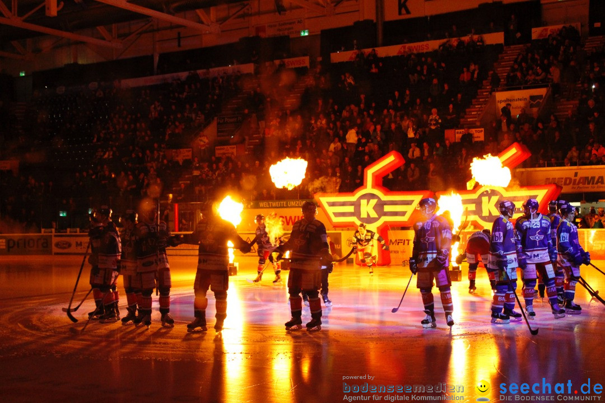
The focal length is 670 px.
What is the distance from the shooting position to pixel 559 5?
30656 millimetres

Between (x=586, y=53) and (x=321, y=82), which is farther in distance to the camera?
(x=321, y=82)

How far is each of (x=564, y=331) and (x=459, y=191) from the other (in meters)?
12.6

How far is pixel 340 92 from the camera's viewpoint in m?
30.8

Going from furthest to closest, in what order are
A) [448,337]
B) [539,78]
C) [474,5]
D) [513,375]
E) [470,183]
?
1. [474,5]
2. [539,78]
3. [470,183]
4. [448,337]
5. [513,375]

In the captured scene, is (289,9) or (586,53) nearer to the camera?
(586,53)

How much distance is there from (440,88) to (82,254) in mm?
18444

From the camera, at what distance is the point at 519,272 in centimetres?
2141

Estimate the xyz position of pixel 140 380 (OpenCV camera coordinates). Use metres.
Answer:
(-1.77, 1.96, 7.34)

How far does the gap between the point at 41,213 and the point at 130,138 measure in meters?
5.86

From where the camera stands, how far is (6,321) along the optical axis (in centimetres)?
1204

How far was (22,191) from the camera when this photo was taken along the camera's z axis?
3503 centimetres

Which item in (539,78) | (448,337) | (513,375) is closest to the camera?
(513,375)

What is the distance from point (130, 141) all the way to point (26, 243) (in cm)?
729

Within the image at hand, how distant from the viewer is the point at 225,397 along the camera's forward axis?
6574mm

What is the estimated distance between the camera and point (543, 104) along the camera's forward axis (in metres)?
25.2

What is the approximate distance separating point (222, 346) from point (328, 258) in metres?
2.46

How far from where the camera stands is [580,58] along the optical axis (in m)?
25.8

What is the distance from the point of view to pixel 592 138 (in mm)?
22719

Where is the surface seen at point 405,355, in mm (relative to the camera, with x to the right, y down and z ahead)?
(1295, 1945, 8461)

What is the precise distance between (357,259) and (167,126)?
48.9 ft

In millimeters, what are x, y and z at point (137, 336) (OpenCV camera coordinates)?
(-2537, 2081, 10328)

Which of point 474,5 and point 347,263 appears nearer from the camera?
point 347,263
